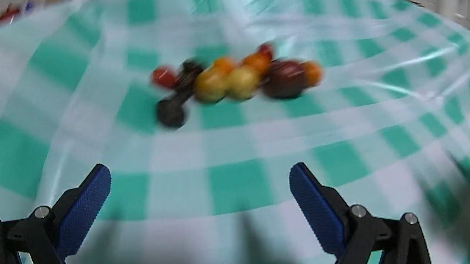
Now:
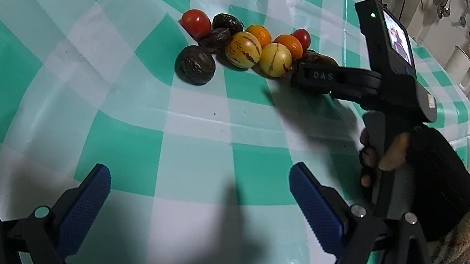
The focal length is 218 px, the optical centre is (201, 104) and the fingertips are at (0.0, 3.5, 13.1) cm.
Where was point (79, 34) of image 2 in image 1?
[68, 118]
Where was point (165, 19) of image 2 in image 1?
[134, 85]
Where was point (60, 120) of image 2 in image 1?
[72, 178]
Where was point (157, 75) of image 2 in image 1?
[140, 128]
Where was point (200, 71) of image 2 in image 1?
[174, 117]
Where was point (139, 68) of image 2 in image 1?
[123, 127]
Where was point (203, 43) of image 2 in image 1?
[175, 91]
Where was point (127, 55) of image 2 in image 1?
[110, 121]
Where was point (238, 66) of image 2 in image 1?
[211, 100]
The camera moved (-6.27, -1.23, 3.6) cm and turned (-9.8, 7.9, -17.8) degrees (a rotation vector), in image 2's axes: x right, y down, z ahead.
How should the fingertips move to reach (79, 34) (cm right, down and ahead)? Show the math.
Match in image 1: (68, 118)
Lens distortion: too large to triangulate
Depth ≈ 12.4 cm
Right of the camera ≈ -8.1 cm
Down from the camera ≈ -4.7 cm
From the fingertips = (right, down, depth) − fingertips = (-8.1, -4.7, 12.4) − (0.0, 3.5, 13.1) = (-8.1, -8.2, -0.7) cm
Is that point where the fingertips would close? no
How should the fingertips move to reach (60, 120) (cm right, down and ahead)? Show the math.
Match in image 1: (72, 178)
Lens distortion: too large to triangulate
Depth ≈ 12.4 cm
Right of the camera ≈ -9.4 cm
Down from the camera ≈ 1.1 cm
From the fingertips = (right, down, depth) − fingertips = (-9.4, 1.1, 12.4) − (0.0, 3.5, 13.1) = (-9.4, -2.4, -0.7) cm
Is that point where the fingertips would close? no
